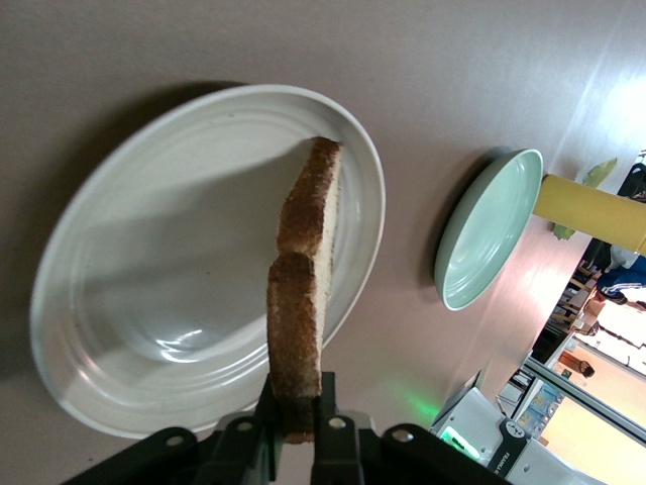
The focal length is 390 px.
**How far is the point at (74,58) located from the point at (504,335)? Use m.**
0.950m.

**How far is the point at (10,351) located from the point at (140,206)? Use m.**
0.081m.

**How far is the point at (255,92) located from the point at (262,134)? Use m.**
0.029m.

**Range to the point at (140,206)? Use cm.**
16.2cm.

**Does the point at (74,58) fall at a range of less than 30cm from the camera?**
Yep.

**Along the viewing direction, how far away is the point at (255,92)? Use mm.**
164mm.

